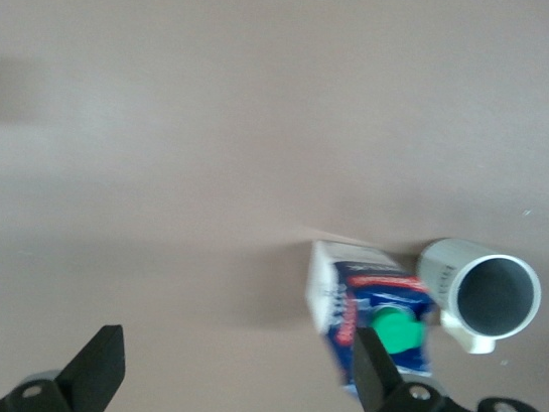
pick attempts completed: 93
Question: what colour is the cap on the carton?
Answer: the cap is green.

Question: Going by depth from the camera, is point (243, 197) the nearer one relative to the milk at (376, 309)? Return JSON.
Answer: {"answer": false}

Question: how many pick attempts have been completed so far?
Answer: 93 pick attempts have been completed.

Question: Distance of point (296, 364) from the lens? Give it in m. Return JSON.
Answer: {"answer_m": 0.478}

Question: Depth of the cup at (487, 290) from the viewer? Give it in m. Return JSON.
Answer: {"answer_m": 0.434}

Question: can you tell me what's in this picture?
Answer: a carton and a mug sit next to each other on a plain pale surface, with two dark gripper fingers poking in at the bottom.

